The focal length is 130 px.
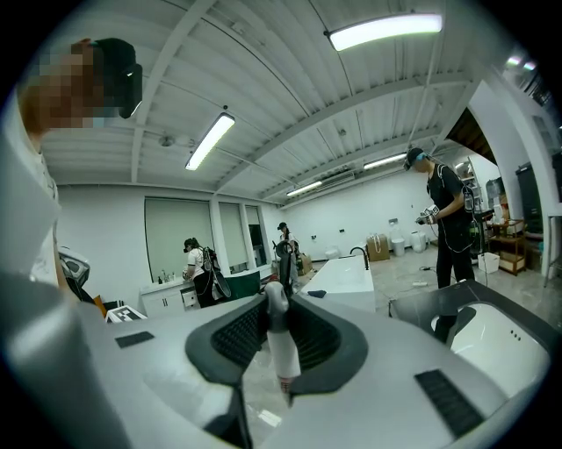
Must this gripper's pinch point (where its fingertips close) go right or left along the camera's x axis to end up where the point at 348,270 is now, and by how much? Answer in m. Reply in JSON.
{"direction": "right", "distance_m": 0.907}

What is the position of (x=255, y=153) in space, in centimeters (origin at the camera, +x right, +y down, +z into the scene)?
(-47.4, -141.5, 223.1)

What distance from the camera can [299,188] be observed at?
379.8cm

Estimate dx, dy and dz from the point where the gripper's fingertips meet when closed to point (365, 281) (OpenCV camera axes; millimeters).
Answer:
(852, 477, 1047)

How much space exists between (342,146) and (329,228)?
2534 millimetres

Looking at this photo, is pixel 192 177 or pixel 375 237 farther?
pixel 375 237

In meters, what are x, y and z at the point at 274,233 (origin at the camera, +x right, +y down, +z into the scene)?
(-0.256, 0.157, 4.699)

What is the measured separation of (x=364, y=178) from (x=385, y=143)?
130.7 cm

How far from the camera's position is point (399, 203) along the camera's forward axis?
10.364ft

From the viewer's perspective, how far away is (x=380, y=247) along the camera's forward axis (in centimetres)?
306.8

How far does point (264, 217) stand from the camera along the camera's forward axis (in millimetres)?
4488

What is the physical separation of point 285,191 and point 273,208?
2.845 feet

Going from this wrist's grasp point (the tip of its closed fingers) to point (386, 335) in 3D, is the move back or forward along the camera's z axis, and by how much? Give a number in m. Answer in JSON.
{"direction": "back", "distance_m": 0.060}

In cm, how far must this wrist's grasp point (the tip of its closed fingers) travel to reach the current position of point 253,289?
305.8

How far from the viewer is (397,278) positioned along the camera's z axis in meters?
1.882

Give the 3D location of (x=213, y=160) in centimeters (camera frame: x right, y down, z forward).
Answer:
(-127.7, -129.3, 217.9)

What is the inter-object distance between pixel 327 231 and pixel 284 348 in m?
4.453

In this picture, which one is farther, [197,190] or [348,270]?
[197,190]

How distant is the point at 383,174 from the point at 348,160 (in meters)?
1.474

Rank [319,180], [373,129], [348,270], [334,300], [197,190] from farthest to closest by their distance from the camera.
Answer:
1. [319,180]
2. [197,190]
3. [373,129]
4. [348,270]
5. [334,300]

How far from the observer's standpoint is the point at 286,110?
146.3 centimetres

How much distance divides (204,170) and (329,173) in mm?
3255

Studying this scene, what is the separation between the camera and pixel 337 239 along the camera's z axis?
412.4cm

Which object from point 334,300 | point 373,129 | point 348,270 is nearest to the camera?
point 334,300

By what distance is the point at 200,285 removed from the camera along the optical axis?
1747 mm

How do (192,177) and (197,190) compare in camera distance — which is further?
(197,190)

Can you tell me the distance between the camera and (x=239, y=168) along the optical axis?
2.532 meters
